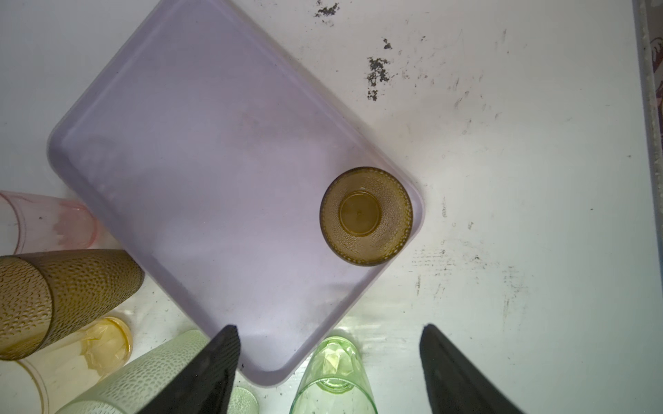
### Is it true that the dimpled translucent brown tumbler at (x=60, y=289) is anywhere but the right half of the image?
Yes

### Which side of the dimpled translucent brown tumbler do I put my fingers on to slide it closer to the gripper, right or left, in the camera view?
Left

### Measured horizontally, which side edge of the photo is a longer distance from the tray at (x=201, y=148): left or right?
Right

